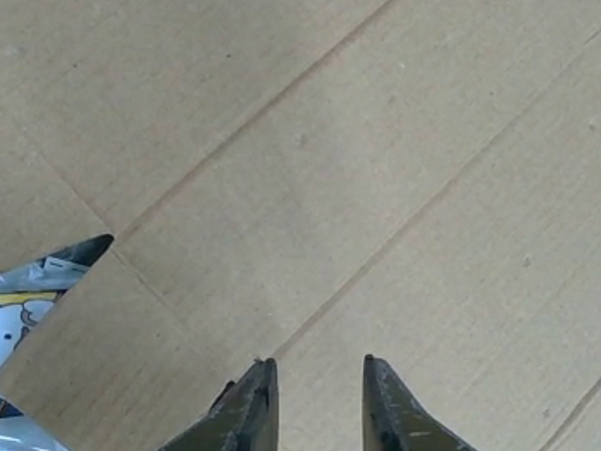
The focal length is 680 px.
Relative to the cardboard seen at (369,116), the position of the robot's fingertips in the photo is lower.
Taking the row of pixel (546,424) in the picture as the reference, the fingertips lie above it.
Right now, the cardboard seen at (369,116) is 7.6 cm from the gripper tips.
